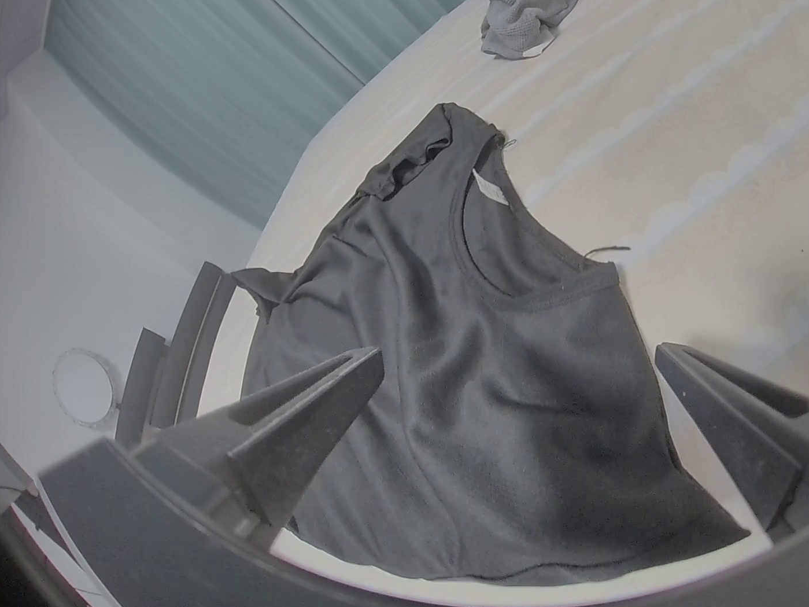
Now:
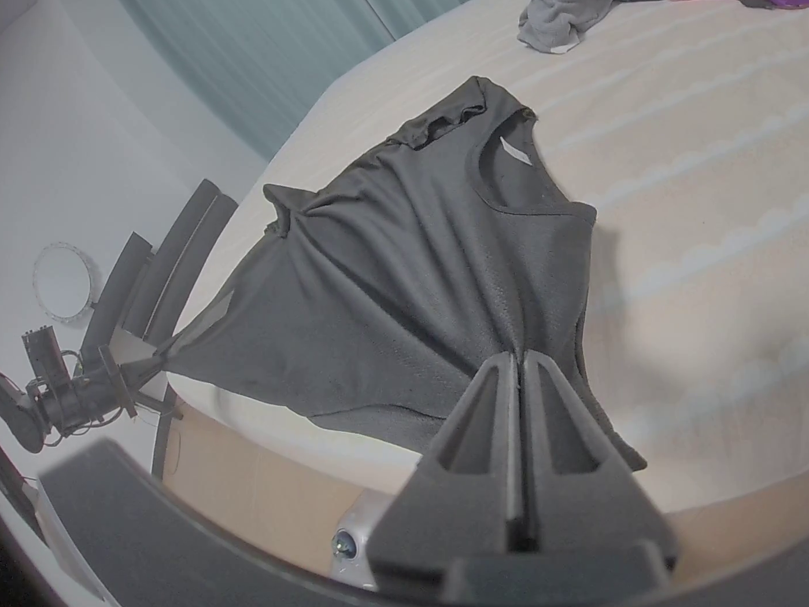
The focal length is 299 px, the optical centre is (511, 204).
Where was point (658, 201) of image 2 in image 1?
[725, 230]
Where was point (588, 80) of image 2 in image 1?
[578, 78]
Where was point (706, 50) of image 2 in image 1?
[710, 10]
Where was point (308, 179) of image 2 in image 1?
[290, 255]
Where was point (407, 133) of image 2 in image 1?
[373, 183]
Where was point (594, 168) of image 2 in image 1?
[618, 195]
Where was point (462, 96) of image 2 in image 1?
[426, 129]
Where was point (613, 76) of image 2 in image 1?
[607, 65]
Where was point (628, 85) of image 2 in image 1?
[630, 73]
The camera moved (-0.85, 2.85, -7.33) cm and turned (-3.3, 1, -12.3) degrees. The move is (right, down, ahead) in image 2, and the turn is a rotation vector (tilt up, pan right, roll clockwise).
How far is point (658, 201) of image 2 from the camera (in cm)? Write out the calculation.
Match in image 1: (725, 230)
Lens distortion: too large to triangulate
Estimated depth ≈ 20.0 cm
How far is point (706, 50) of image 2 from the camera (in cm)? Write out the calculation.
Match in image 1: (710, 10)
Lens distortion: too large to triangulate
Estimated depth ≈ 27.8 cm
